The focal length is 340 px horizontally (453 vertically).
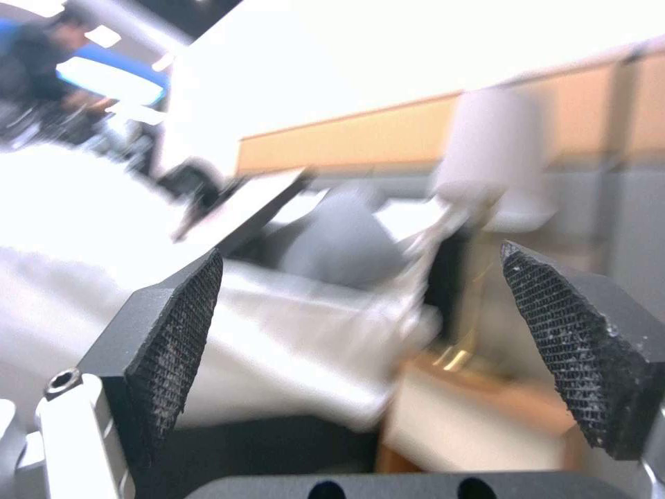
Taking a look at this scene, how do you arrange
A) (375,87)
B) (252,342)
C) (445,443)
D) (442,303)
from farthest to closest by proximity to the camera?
(375,87), (442,303), (445,443), (252,342)

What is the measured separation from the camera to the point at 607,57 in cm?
88.0

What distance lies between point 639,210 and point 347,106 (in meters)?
1.10

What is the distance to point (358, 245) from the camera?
87.8 cm

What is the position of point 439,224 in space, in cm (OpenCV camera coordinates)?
(32.9, -5.9, 103.7)

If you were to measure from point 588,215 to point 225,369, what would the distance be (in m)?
0.91

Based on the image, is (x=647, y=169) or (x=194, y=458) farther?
(x=647, y=169)

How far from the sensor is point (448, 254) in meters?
1.07

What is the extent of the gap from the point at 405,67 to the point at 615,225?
0.85 m

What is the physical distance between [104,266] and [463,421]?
707 mm

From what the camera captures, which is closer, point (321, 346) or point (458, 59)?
point (321, 346)

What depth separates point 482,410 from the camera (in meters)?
0.71

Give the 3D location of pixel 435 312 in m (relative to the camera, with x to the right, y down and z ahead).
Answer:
(0.325, 0.150, 1.069)

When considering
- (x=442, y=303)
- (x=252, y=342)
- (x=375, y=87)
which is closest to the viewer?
(x=252, y=342)

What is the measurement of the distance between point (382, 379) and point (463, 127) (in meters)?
0.53

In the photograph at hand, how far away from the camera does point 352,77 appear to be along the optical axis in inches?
61.10

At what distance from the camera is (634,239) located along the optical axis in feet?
2.58

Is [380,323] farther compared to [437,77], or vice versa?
[437,77]

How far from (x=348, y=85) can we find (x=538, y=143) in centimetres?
95.2

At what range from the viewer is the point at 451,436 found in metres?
0.75

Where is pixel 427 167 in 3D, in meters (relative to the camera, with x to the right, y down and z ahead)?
(0.346, -0.226, 1.228)

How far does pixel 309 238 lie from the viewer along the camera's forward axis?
890mm

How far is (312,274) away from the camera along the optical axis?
0.86 metres
